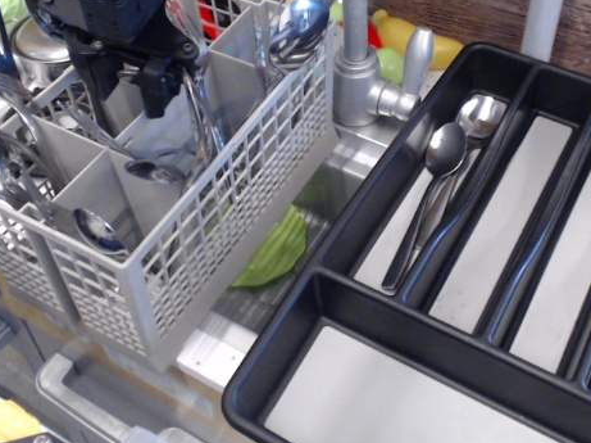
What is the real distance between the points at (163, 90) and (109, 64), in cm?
5.4
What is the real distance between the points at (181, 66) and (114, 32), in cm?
4.3
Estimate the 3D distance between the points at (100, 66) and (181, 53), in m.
0.073
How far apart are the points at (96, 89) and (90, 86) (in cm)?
0.4
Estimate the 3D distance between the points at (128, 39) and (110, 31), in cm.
1.1
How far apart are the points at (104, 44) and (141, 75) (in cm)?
2.7
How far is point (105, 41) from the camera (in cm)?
44.8
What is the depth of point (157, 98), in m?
0.474
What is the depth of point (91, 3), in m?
0.428
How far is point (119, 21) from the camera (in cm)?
43.1
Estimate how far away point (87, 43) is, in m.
0.470
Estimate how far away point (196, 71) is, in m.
0.464
